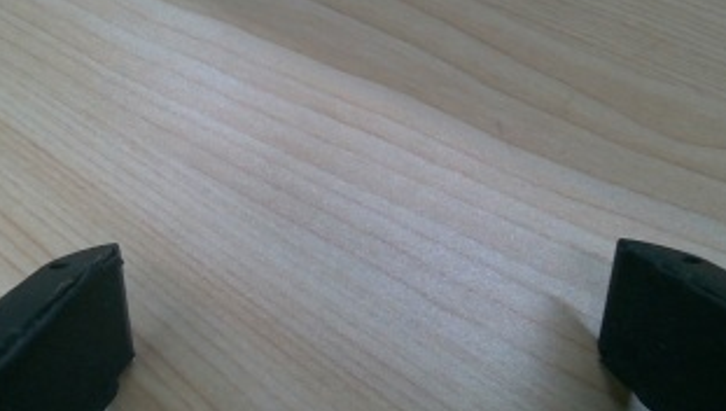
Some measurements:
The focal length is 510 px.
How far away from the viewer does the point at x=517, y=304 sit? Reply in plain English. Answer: The distance from the camera to the point at x=517, y=304 is 4.1 inches.
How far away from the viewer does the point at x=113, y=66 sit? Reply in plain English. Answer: The distance from the camera to the point at x=113, y=66 is 5.0 inches.
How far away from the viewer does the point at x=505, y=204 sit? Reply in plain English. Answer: The distance from the camera to the point at x=505, y=204 is 4.5 inches.
